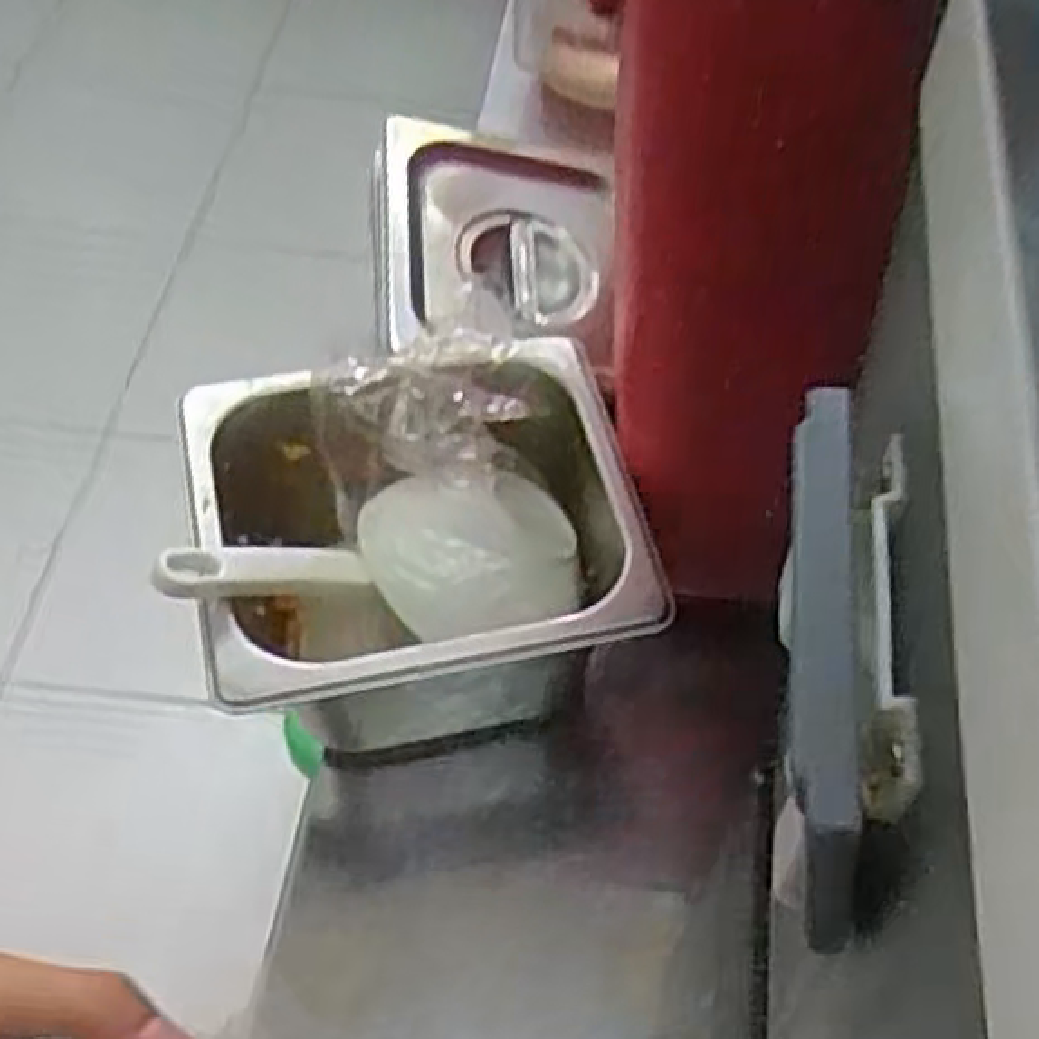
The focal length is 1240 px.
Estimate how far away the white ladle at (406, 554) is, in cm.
47.6
